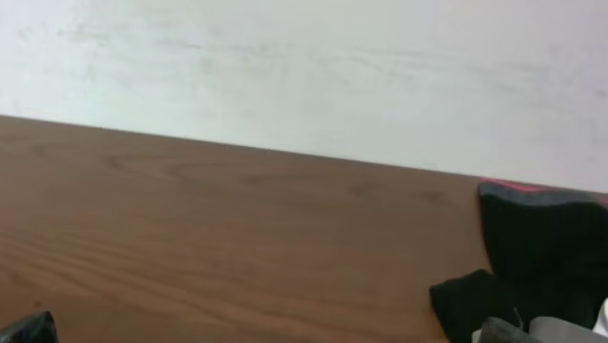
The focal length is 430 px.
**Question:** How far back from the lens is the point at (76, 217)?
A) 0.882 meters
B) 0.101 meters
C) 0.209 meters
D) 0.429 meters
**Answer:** D) 0.429 meters

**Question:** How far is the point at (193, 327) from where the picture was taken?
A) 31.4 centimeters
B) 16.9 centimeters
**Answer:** A) 31.4 centimeters

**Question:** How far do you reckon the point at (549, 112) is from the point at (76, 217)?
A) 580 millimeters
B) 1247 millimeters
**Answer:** A) 580 millimeters

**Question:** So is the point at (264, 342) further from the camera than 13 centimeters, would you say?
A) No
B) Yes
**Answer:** B) Yes

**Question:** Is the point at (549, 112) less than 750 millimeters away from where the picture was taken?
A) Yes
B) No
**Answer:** A) Yes

